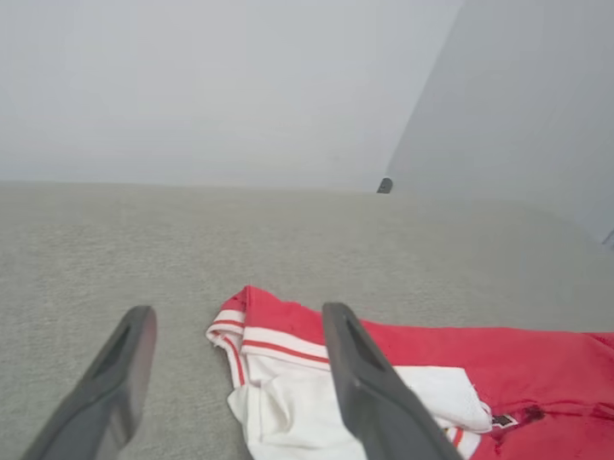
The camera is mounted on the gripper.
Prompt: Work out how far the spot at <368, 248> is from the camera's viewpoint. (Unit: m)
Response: 0.418 meters

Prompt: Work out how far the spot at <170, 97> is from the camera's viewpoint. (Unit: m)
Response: 0.575 meters

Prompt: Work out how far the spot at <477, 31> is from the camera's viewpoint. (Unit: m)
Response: 0.727 meters

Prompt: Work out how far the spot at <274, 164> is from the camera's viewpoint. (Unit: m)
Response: 0.712 meters

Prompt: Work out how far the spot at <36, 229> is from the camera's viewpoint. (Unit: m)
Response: 0.317 meters

